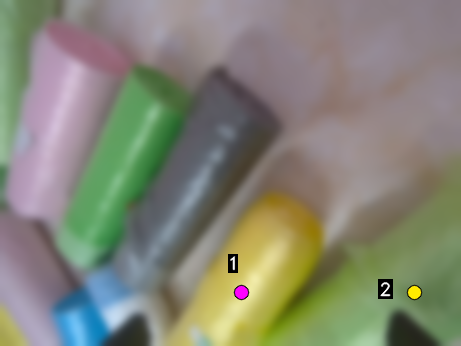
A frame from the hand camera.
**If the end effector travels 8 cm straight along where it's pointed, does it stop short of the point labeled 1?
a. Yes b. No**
b. No

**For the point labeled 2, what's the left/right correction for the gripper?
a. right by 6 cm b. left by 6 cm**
a. right by 6 cm

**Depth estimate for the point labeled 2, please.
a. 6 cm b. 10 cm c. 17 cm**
b. 10 cm

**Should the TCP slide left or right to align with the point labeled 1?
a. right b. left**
b. left

